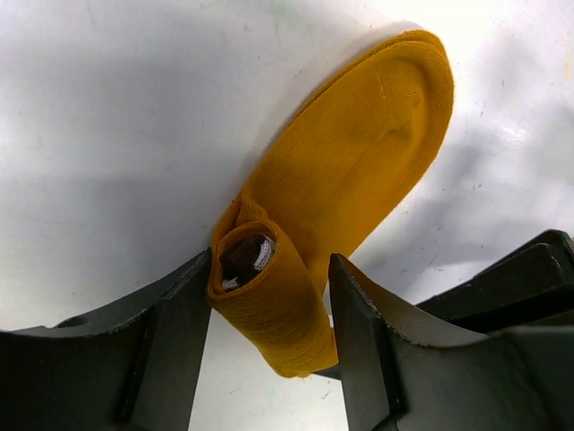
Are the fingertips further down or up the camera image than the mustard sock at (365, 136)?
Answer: Down
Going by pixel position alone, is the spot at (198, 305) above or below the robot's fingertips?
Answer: Below
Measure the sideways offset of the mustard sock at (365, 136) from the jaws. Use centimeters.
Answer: Right 4.2 centimeters
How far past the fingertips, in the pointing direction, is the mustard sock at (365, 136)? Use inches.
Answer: 2.0 inches
